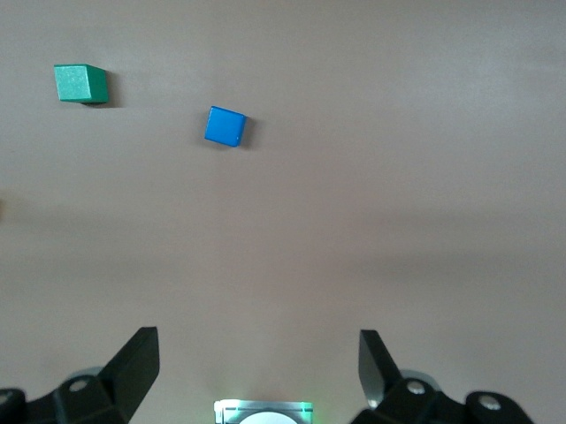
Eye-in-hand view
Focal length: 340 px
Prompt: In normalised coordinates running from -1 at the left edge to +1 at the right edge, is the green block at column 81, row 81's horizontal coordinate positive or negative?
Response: negative

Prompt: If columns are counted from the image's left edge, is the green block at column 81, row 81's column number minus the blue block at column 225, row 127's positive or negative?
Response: negative

